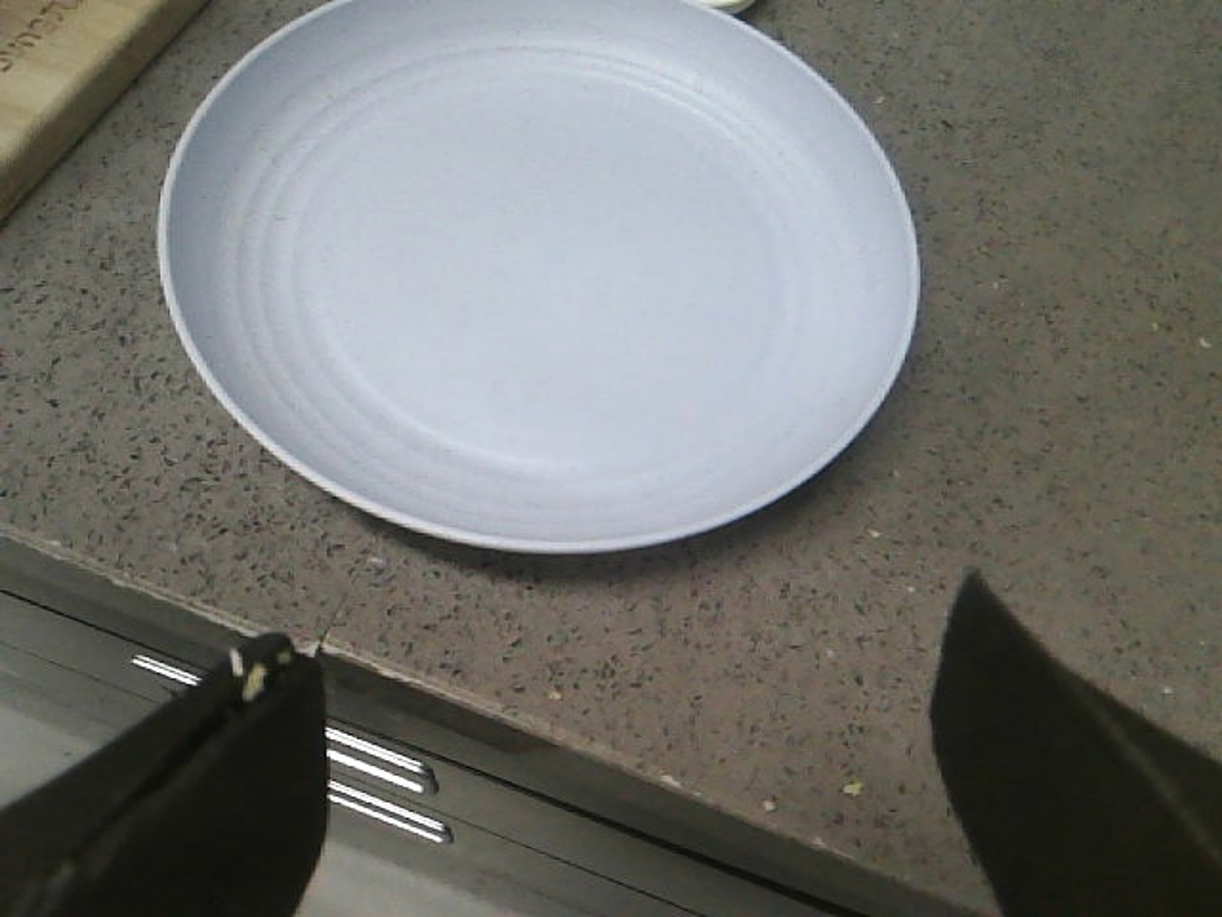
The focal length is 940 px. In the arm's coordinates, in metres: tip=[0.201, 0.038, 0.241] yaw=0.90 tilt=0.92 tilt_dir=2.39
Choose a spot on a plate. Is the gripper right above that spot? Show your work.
Plate: pixel (548, 276)
Spot straight below the gripper: (572, 859)
Error right in the picture: about -0.010 m
Error up in the picture: about 0.173 m
Picture right, in the arm's axes = (cos(yaw), sin(yaw)) = (cos(0.90), sin(0.90)) = (0.622, 0.783)
Picture up, in the arm's axes = (-sin(yaw), cos(yaw)) = (-0.783, 0.622)
Move = error right * picture right + error up * picture up = -0.010 * (0.622, 0.783) + 0.173 * (-0.783, 0.622) = (-0.142, 0.100) m
Target = tip + move = (0.201, 0.038) + (-0.142, 0.100) = (0.059, 0.138) m
Distance to move = sqrt((-0.142)^2 + 0.100^2) = 0.174 m
Lined up (within 0.02 m)? 0.174 >= 0.02, so no
